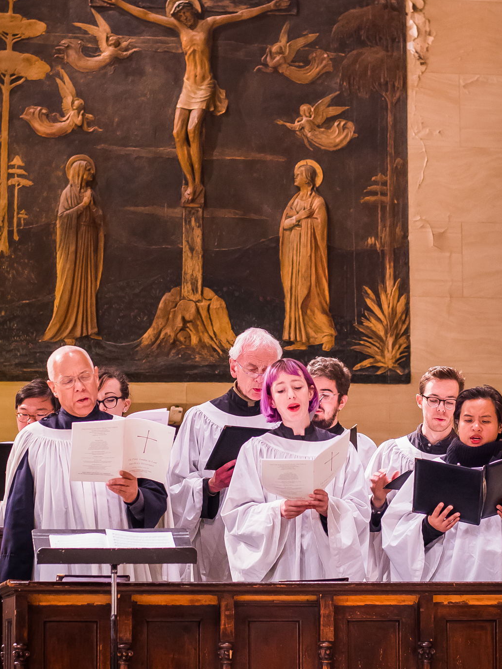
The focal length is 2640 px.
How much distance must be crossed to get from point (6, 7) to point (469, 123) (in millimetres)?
4444

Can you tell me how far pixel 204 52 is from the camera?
24.0 m

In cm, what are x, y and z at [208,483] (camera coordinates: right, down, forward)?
(-26, 90, 1589)

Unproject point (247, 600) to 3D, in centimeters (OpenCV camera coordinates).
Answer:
(-2, 131, 1297)

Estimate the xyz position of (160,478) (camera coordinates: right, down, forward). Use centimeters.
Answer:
(-47, 75, 1374)

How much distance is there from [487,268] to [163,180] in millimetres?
3099

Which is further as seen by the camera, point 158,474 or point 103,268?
point 103,268

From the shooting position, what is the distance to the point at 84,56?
78.1 feet

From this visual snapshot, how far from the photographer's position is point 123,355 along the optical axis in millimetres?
23126

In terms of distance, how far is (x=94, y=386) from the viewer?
14.8 m

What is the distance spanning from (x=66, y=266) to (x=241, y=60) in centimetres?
275

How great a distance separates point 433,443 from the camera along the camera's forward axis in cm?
1682

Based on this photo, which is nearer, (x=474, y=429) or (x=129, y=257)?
(x=474, y=429)

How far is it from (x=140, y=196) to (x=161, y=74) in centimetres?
118

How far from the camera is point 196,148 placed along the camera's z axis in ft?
77.8

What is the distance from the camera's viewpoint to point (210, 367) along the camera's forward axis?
23.2m

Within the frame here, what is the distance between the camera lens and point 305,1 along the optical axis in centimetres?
2450

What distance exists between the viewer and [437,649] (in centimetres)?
1316

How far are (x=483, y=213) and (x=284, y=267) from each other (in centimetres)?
202

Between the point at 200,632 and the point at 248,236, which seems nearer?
the point at 200,632

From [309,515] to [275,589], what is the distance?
1.49 meters
